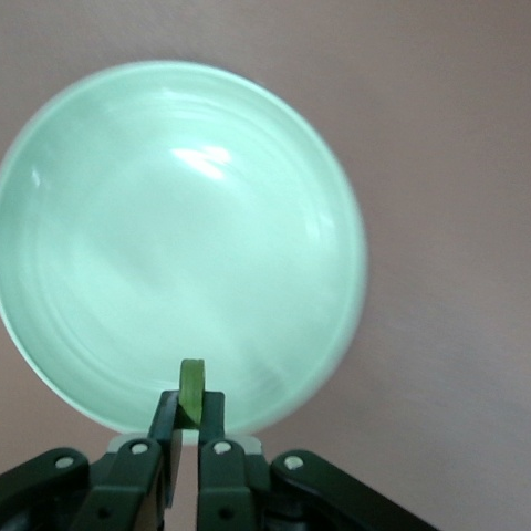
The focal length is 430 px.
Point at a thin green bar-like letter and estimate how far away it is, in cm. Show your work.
Pixel: (193, 385)
Endpoints: (189, 420), (193, 360)
Apparent size = sqrt((193 - 189)^2 + (420 - 360)^2) = 60 px
Actual size ≈ 2.3 cm
Depth = focal length * actual size / apparent size = 430 * 2.3 / 60 = 16.5 cm
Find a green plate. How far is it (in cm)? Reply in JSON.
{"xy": [176, 221], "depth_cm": 23.8}
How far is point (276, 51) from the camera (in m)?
0.221
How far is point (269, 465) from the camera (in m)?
0.119
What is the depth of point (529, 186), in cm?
21.8
